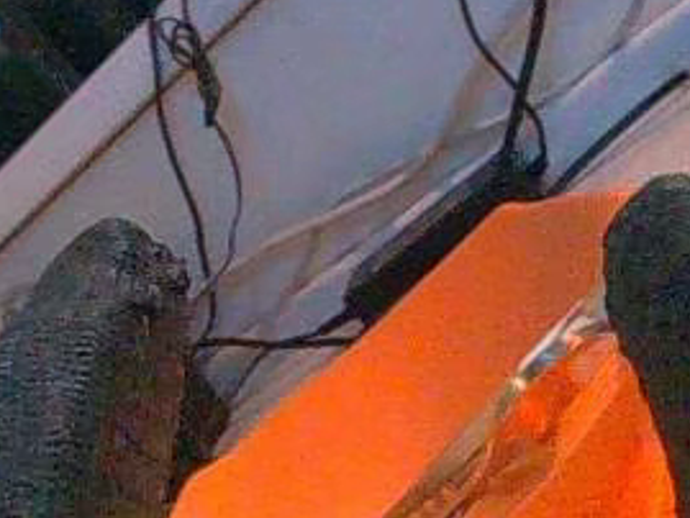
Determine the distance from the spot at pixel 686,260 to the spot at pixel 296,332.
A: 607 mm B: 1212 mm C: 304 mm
A
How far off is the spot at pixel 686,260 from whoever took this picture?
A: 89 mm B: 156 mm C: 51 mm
A
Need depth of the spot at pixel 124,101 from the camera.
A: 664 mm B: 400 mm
A
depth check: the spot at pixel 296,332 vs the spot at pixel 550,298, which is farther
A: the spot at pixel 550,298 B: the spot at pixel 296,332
B
